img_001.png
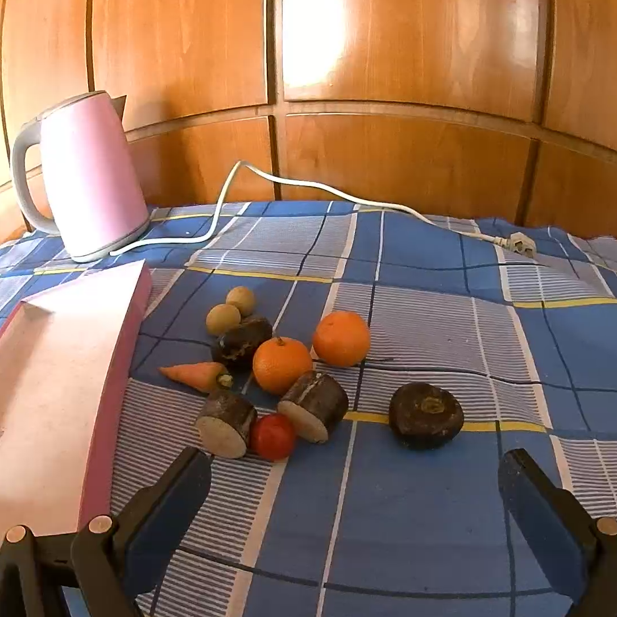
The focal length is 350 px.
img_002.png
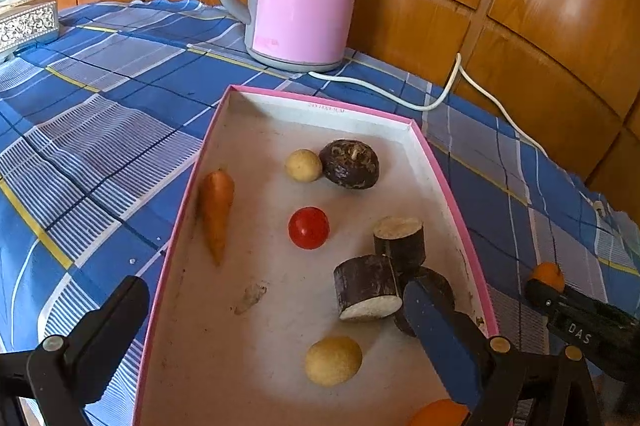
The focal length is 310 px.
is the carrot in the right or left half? Left.
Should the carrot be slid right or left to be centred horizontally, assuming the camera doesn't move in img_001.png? Right.
